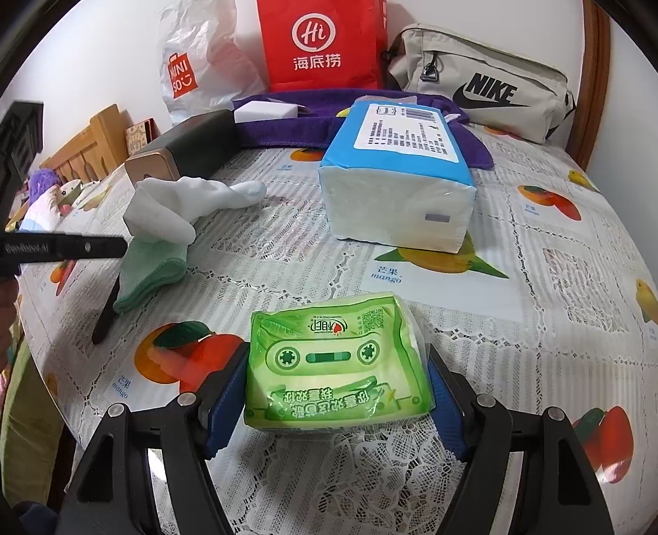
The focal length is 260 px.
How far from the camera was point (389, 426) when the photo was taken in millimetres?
97

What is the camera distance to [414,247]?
16.4cm

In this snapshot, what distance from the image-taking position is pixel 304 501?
0.251 ft

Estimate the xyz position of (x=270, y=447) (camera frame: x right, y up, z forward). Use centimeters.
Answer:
(-2.7, -7.8, 9.4)

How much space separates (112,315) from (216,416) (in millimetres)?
151

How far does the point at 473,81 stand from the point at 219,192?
0.43 meters

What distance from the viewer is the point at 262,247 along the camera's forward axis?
0.18 meters

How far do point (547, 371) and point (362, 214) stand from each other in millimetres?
144

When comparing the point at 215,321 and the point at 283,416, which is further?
the point at 215,321

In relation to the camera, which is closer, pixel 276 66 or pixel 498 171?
pixel 498 171

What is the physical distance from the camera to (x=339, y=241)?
174 mm

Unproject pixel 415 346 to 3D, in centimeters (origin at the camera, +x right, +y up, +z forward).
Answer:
(3.4, -3.1, 9.7)

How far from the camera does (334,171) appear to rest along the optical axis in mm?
137

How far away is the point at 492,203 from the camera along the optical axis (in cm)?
19.8

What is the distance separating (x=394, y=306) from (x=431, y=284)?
0.05 meters

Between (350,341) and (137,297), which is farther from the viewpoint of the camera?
(137,297)

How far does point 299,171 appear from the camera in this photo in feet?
0.81

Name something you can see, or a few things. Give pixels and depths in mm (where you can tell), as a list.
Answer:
- white block (266, 111): 307 mm
- red bag (322, 38)
- green tissue pack (335, 363): 97 mm
- big blue tissue pack (399, 171): 128 mm
- Nike pouch (480, 85): 310 mm
- Miniso bag (194, 64)
